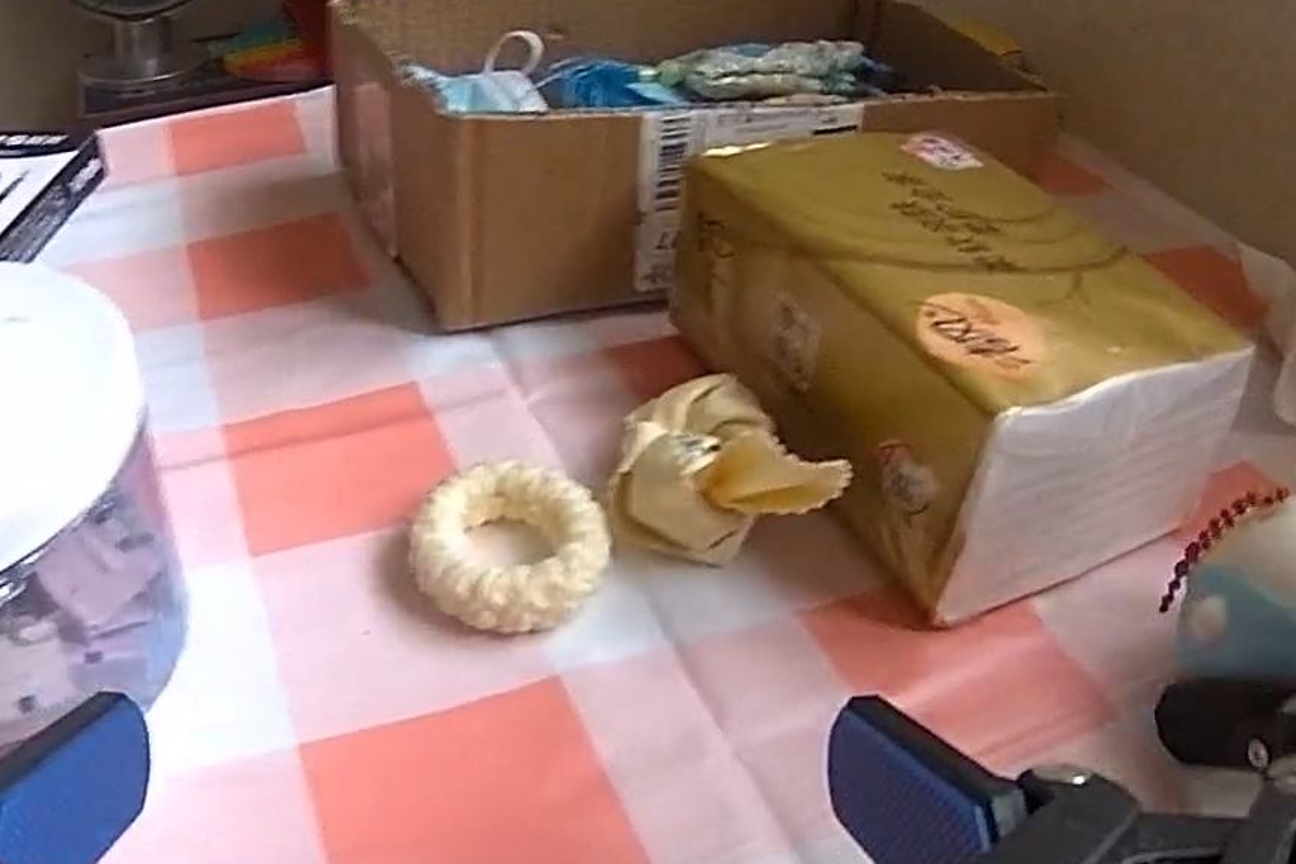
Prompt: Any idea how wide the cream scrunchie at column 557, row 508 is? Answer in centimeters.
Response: 4.3 centimeters wide.

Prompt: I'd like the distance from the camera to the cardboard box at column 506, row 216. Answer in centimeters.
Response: It's roughly 30.5 centimeters from the lens.

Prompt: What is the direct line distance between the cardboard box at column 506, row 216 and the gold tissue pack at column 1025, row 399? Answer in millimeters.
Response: About 153 millimeters, straight-line.

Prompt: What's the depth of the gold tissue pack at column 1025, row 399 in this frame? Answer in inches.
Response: Its depth is about 8.0 inches.

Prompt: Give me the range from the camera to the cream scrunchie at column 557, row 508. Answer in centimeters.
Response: 25.0 centimeters from the camera.

